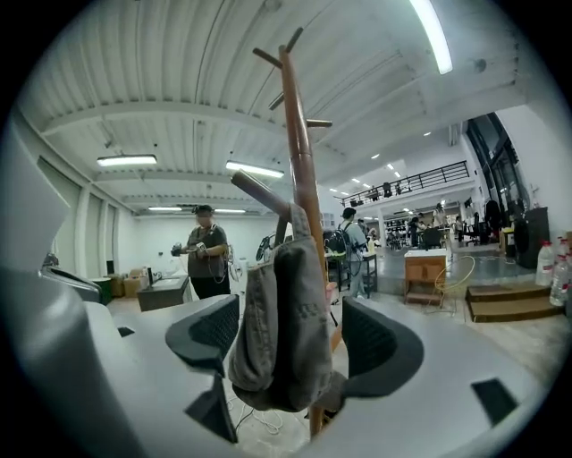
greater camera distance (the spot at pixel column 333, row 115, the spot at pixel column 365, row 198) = spot at pixel column 365, row 198
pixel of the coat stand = column 299, row 134
